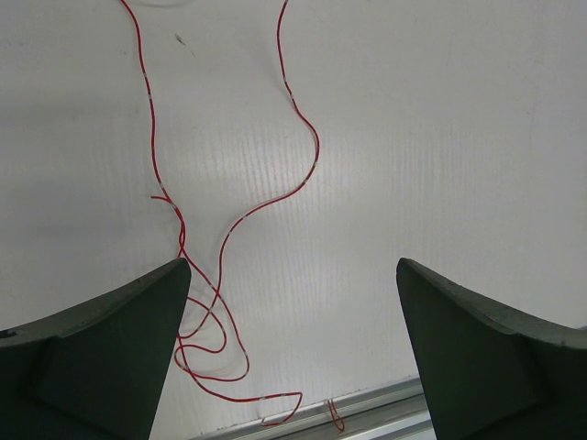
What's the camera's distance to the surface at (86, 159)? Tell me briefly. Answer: From where the picture was taken, the surface at (86, 159) is about 8.3 in away.
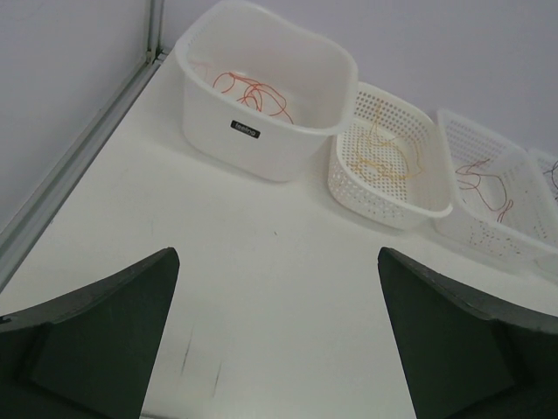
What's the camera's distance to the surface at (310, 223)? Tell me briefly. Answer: From where the picture was taken, the surface at (310, 223) is about 23.0 in away.
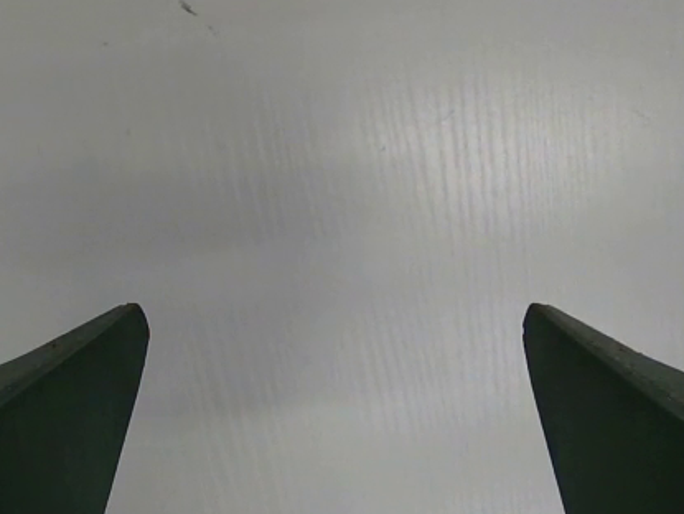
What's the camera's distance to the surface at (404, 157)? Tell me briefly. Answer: From where the picture was taken, the surface at (404, 157) is about 9.8 in away.
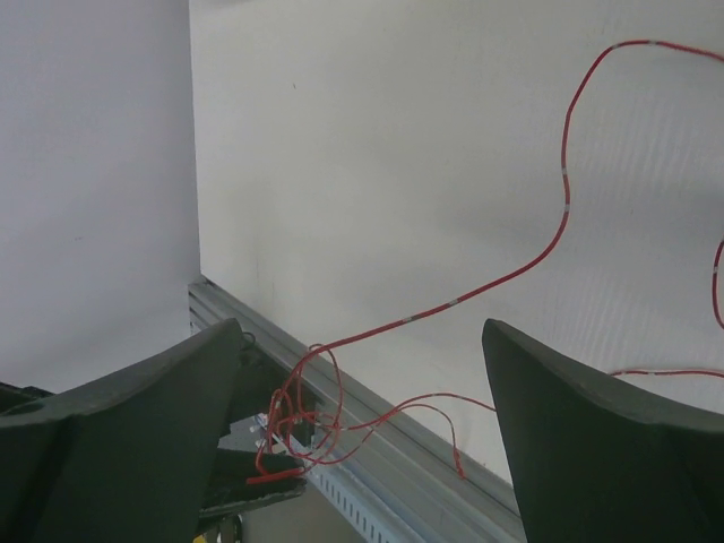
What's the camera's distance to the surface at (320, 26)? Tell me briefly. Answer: From where the picture was taken, the surface at (320, 26) is about 15.6 in away.
